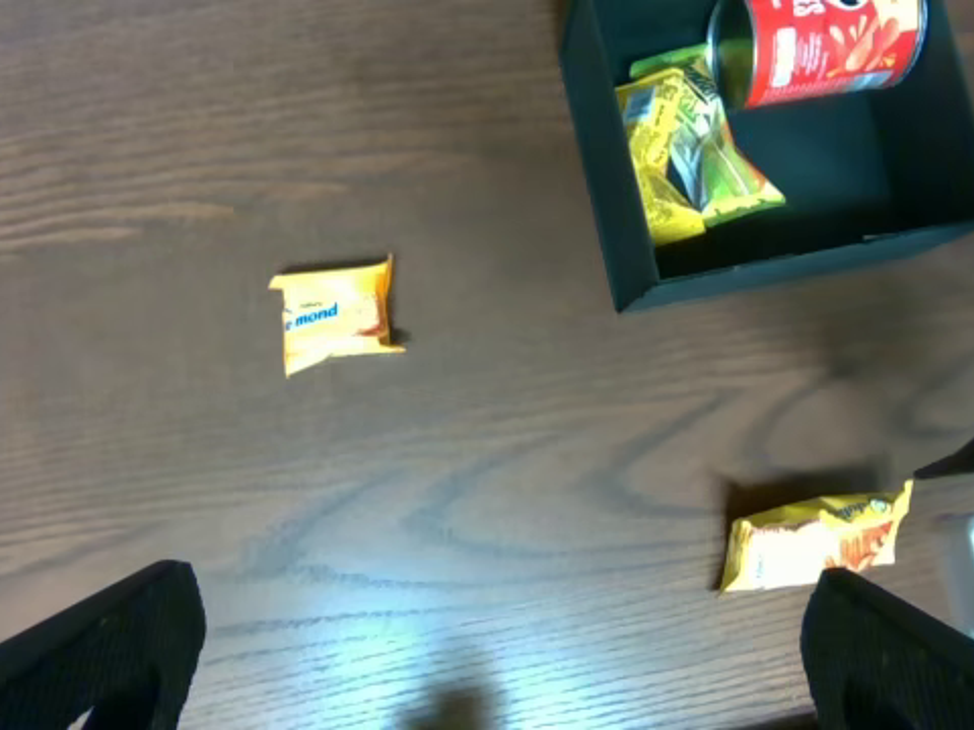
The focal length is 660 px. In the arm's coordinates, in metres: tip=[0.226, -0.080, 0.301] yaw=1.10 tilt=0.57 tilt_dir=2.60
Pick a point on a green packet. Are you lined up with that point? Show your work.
Green packet: at (729, 191)
Going straight down, the gripper lands at: (473, 479)
Offset right in the picture ≈ 0.149 m
Offset up in the picture ≈ 0.171 m
Picture right, in the arm's axes = (cos(yaw), sin(yaw)) = (cos(1.10), sin(1.10)) = (0.454, 0.891)
Picture up, in the arm's axes = (-sin(yaw), cos(yaw)) = (-0.891, 0.454)
Move = offset right × picture right + offset up × picture up = 0.149 × (0.454, 0.891) + 0.171 × (-0.891, 0.454) = (-0.085, 0.210) m
Target = tip + move = (0.226, -0.080) + (-0.085, 0.210) = (0.141, 0.130) m
Distance to move = √((-0.085)² + 0.210²) = 0.227 m
Lined up (within 0.02 m)? 0.227 ≥ 0.02, so no
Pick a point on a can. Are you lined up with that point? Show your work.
Can: at (798, 49)
Going straight down, the gripper lands at: (473, 479)
Offset right in the picture ≈ 0.178 m
Offset up in the picture ≈ 0.242 m
Picture right, in the arm's axes = (cos(yaw), sin(yaw)) = (cos(1.10), sin(1.10)) = (0.454, 0.891)
Picture up, in the arm's axes = (-sin(yaw), cos(yaw)) = (-0.891, 0.454)
Move = offset right × picture right + offset up × picture up = 0.178 × (0.454, 0.891) + 0.242 × (-0.891, 0.454) = (-0.135, 0.268) m
Target = tip + move = (0.226, -0.080) + (-0.135, 0.268) = (0.091, 0.188) m
Distance to move = √((-0.135)² + 0.268²) = 0.300 m
Lined up (within 0.02 m)? 0.300 ≥ 0.02, so no
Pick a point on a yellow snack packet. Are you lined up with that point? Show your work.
Yellow snack packet: at (337, 315)
Going straight down, the gripper lands at: (473, 479)
Offset right in the picture ≈ -0.080 m
Offset up in the picture ≈ 0.095 m
Picture right, in the arm's axes = (cos(yaw), sin(yaw)) = (cos(1.10), sin(1.10)) = (0.454, 0.891)
Picture up, in the arm's axes = (-sin(yaw), cos(yaw)) = (-0.891, 0.454)
Move = offset right × picture right + offset up × picture up = -0.080 × (0.454, 0.891) + 0.095 × (-0.891, 0.454) = (-0.121, -0.028) m
Target = tip + move = (0.226, -0.080) + (-0.121, -0.028) = (0.105, -0.108) m
Distance to move = √((-0.121)² + (-0.028)²) = 0.124 m
Lined up (within 0.02 m)? 0.124 ≥ 0.02, so no
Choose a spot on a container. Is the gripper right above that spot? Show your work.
Container: at (887, 199)
Going straight down, the gripper lands at: (473, 479)
Offset right in the picture ≈ 0.268 m
Offset up in the picture ≈ 0.181 m
Picture right, in the arm's axes = (cos(yaw), sin(yaw)) = (cos(1.10), sin(1.10)) = (0.454, 0.891)
Picture up, in the arm's axes = (-sin(yaw), cos(yaw)) = (-0.891, 0.454)
Move = offset right × picture right + offset up × picture up = 0.268 × (0.454, 0.891) + 0.181 × (-0.891, 0.454) = (-0.040, 0.321) m
Target = tip + move = (0.226, -0.080) + (-0.040, 0.321) = (0.186, 0.241) m
Distance to move = √((-0.040)² + 0.321²) = 0.323 m
Lined up (within 0.02 m)? 0.323 ≥ 0.02, so no
